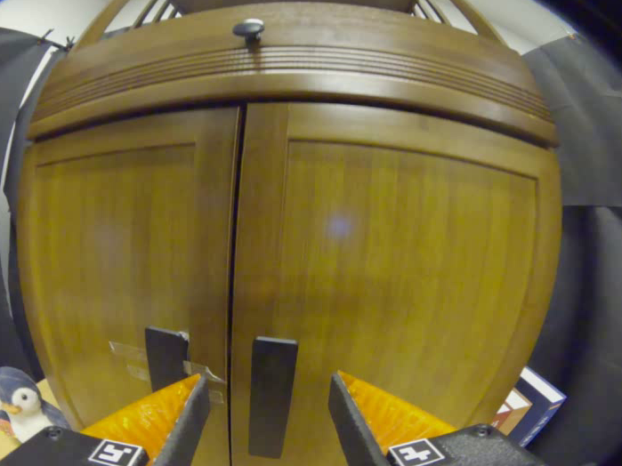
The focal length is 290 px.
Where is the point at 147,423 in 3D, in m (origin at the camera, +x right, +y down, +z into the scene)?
(-0.062, 0.085, 0.075)

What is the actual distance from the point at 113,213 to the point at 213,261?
3.90 inches

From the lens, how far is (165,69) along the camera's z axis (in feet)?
0.584

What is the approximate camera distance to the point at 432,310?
0.196m

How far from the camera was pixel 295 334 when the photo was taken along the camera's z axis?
19.7cm

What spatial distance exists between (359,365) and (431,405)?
9.8 centimetres

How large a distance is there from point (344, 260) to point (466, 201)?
0.107m

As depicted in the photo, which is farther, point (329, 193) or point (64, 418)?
point (64, 418)

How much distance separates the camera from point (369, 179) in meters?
0.192

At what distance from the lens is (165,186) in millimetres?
192

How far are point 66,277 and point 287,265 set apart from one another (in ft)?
0.705

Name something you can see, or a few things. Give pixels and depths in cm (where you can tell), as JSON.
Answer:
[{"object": "penguin toy", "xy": [18, 404]}, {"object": "small round knob", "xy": [248, 28]}, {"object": "book", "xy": [537, 411]}, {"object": "shoe cabinet", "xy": [283, 56], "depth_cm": 17.9}]

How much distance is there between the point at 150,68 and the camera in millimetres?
179

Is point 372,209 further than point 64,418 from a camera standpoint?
No

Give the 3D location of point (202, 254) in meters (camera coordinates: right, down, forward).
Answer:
(-0.078, 0.017, 0.194)

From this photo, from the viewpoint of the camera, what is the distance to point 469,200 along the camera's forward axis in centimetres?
19.2

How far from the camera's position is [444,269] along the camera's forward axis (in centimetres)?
19.4

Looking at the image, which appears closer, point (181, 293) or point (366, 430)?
point (366, 430)
